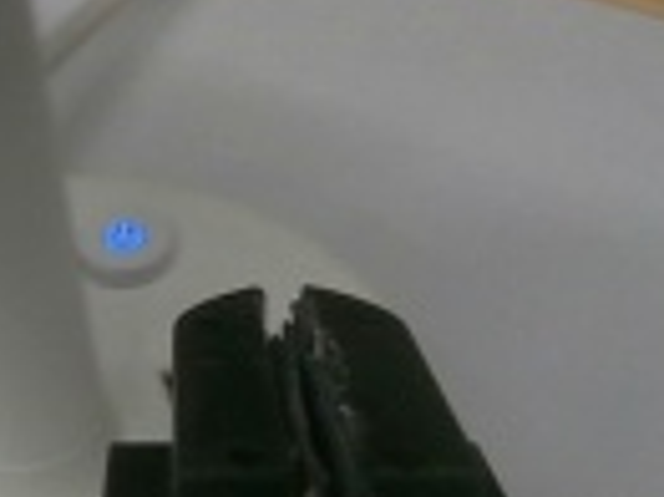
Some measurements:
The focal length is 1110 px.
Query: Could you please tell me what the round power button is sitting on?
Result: It is on a pale, rounded base, next to an upright post.
Query: Nearer to camera: point (402, 256), or point (38, 174)? Reply in plain English.
Result: Looking at point (402, 256) and point (38, 174), what sits nearer the lens is point (38, 174).
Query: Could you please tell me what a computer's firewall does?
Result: Filters network traffic to block unwanted connections
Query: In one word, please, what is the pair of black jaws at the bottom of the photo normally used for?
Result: Gripping
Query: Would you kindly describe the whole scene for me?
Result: The black jaws of a gripper point up from the bottom of a blurry, close-up view. Beyond them is a pale, rounded base with a glowing blue button, and a thick greyish post rises at the left. The rest of the view is mostly a plain grey surface, with a bit of tan or orange at the top right corner.
